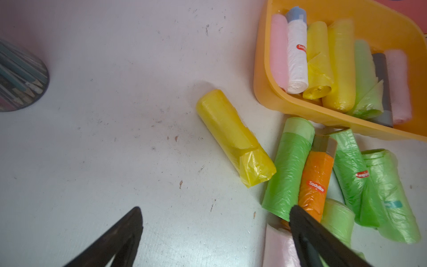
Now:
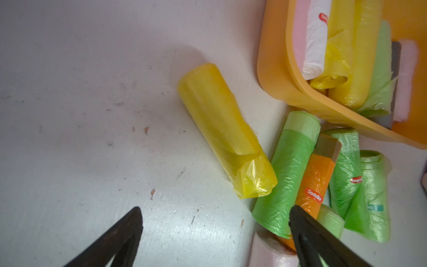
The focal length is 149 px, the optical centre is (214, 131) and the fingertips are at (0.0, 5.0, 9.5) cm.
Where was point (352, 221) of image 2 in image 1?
[366, 216]
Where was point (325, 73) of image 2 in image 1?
[311, 86]
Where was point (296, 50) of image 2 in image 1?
[279, 72]
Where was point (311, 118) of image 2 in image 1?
[304, 121]
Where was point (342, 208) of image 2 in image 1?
[355, 204]
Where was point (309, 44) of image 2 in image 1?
[291, 67]
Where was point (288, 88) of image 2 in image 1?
[276, 100]
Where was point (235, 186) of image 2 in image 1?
[241, 174]
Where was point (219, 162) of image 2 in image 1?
[229, 160]
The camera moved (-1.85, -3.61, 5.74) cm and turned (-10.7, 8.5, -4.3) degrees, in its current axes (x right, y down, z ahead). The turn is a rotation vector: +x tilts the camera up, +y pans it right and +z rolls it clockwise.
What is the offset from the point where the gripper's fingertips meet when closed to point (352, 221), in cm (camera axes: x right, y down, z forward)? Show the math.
Match in image 1: (366, 216)
Lens distortion: small
With the camera's turn undone = (366, 216) rotated by (10.7, -8.5, 4.3) degrees = (313, 183)
Parallax in x = 313 − 352 = -39 px
Pixels from centre = 313 − 214 = 99 px
Depth = (focal length × move right − pixels from centre × move ahead) / parallax = (149 × (-1.85) − 99 × 5.74) / (-39) = (-275.65 − 568.26) / (-39) = -843.91 / (-39) = 21.6 cm
Right of the camera ≈ 20.1 cm
Down from the camera ≈ 12.2 cm
From the fingertips = (right, down, depth) − fingertips = (20.1, 12.2, 21.6) − (0.0, 5.0, 9.5) = (20.1, 7.2, 12.1) cm
Between the fingers? no
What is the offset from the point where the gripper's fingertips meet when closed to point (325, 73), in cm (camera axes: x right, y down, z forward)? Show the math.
Match in image 1: (311, 86)
Lens distortion: small
With the camera's turn undone = (311, 86) rotated by (10.7, -8.5, 4.3) degrees = (291, 66)
Parallax in x = 291 − 325 = -34 px
Pixels from centre = 291 − 214 = 77 px
Depth = (focal length × move right − pixels from centre × move ahead) / parallax = (149 × (-1.85) − 77 × 5.74) / (-34) = (-275.65 − 441.98) / (-34) = -717.63 / (-34) = 21.1 cm
Right of the camera ≈ 15.8 cm
Down from the camera ≈ -7.6 cm
From the fingertips = (right, down, depth) − fingertips = (15.8, -7.6, 21.1) − (0.0, 5.0, 9.5) = (15.8, -12.6, 11.6) cm
Between the fingers? no
